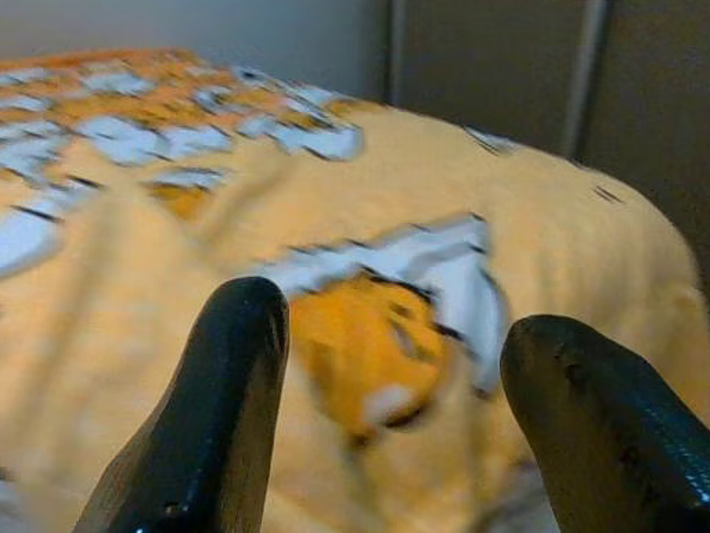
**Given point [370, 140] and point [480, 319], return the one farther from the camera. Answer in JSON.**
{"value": "point [370, 140]"}

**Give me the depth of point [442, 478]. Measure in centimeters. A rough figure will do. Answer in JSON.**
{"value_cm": 34}

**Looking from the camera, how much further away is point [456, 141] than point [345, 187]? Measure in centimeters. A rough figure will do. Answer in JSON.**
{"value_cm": 13}

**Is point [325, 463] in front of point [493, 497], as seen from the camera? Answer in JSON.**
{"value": true}

